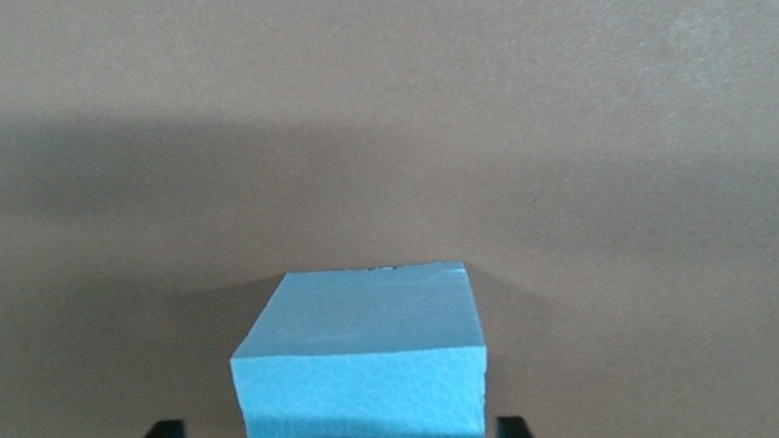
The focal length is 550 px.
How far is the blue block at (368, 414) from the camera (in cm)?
12.5
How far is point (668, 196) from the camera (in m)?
0.170
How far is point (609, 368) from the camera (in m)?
0.185
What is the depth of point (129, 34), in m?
0.166
